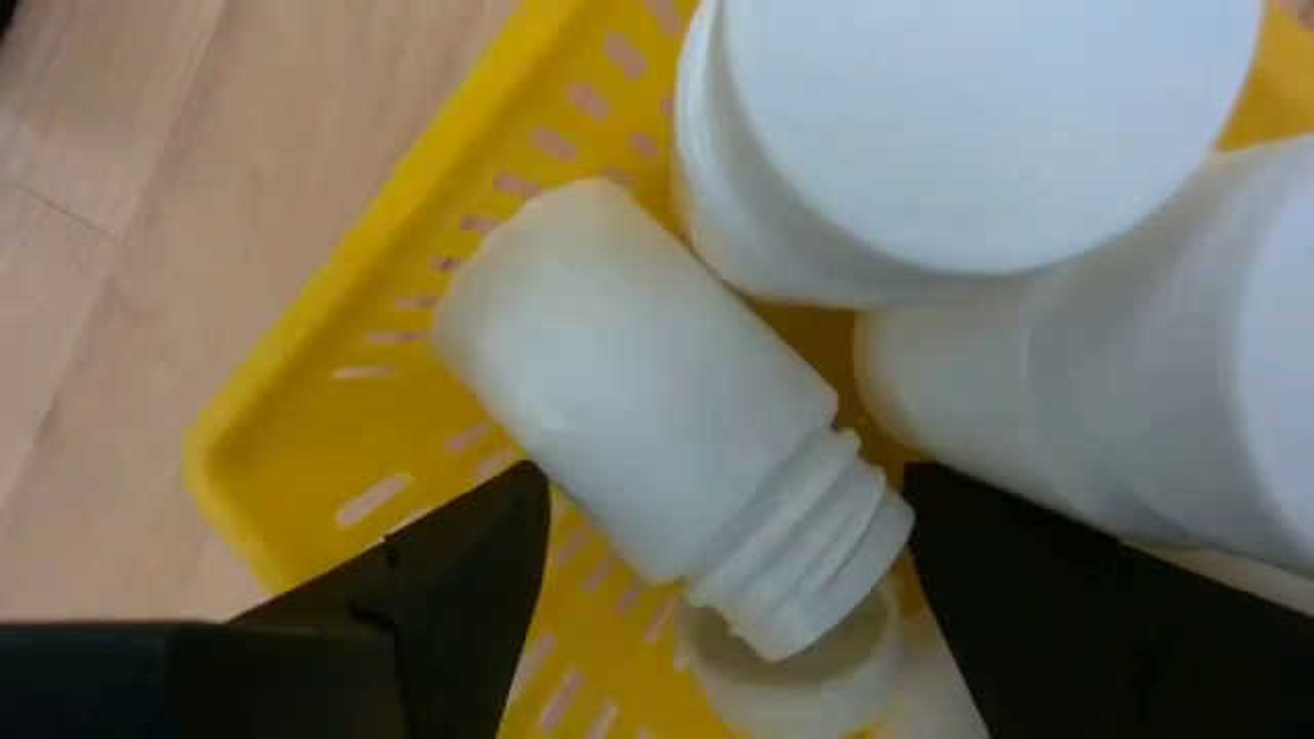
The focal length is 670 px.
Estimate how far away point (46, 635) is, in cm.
3.5
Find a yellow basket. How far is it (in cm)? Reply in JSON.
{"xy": [343, 438], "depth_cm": 12.0}
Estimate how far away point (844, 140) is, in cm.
4.9
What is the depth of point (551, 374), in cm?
8.7
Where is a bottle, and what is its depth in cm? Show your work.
Location: (668, 409)
Endpoints: (581, 505), (769, 331)
Span in pixels = √((769 - 581)² + (505 - 331)²) = 256 px
Actual span ≈ 3.5 cm
Distance from the camera = focal length · actual span / span in pixels = 670 · 3.5 / 256 = 9.2 cm
